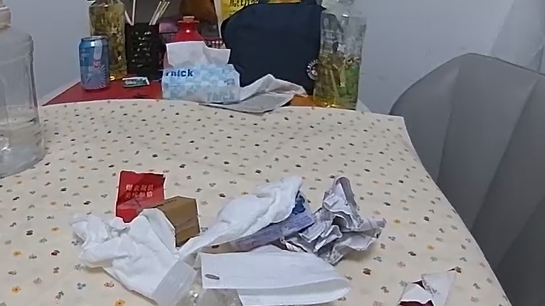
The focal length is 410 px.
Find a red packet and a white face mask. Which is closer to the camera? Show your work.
Red packet: at (141, 192), depth ~ 37.9 cm
White face mask: at (276, 278), depth ~ 25.4 cm
Comparison: 25.4 < 37.9
Closer to the camera: white face mask
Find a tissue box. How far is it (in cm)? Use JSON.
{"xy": [200, 81], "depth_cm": 68.4}
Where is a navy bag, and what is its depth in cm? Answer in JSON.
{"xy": [276, 35], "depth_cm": 75.5}
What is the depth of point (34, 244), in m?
0.332
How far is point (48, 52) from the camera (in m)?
1.093
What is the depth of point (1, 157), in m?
0.436
